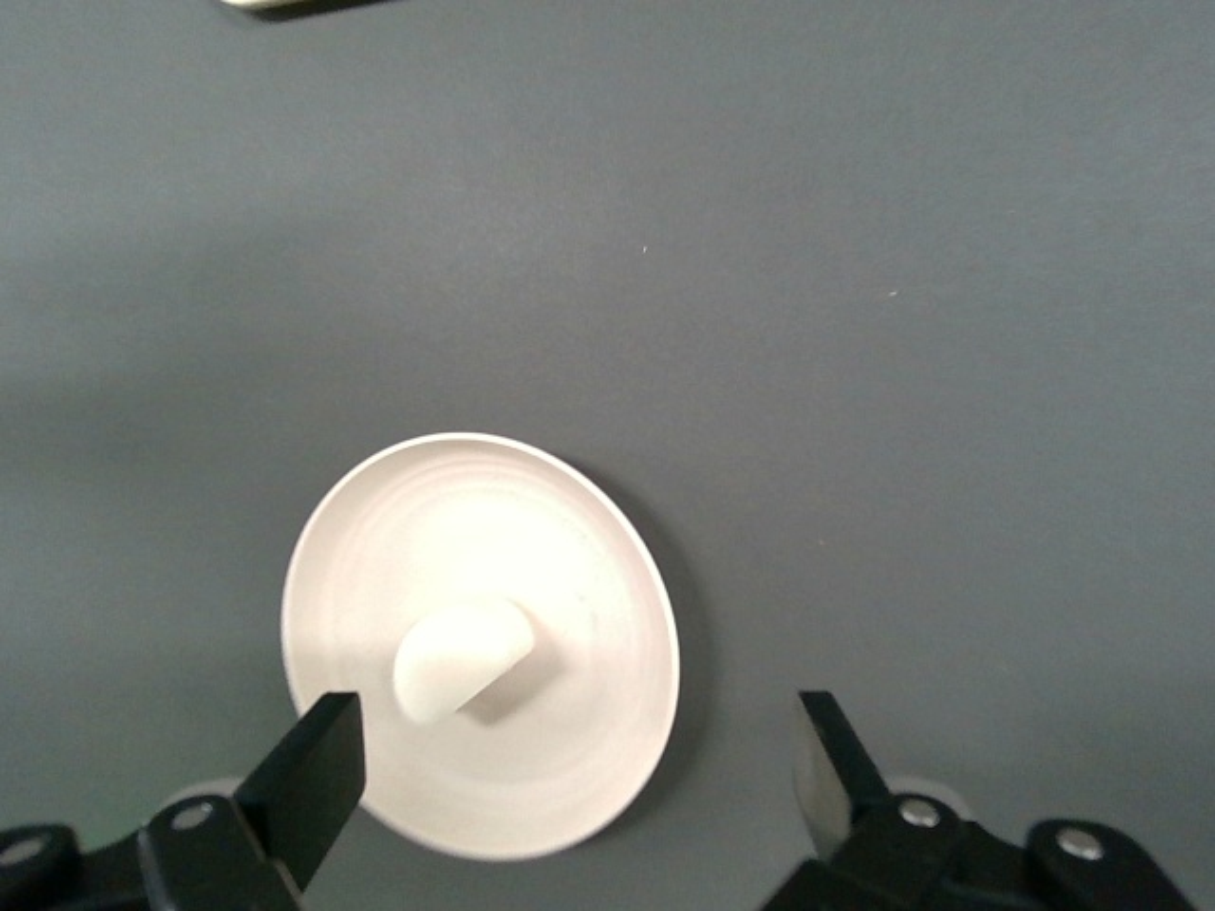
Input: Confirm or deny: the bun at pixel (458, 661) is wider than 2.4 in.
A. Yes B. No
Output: B
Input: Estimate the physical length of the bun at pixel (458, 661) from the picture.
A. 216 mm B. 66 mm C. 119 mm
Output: B
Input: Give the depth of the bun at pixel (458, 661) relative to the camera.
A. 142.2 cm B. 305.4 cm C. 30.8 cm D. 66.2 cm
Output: C
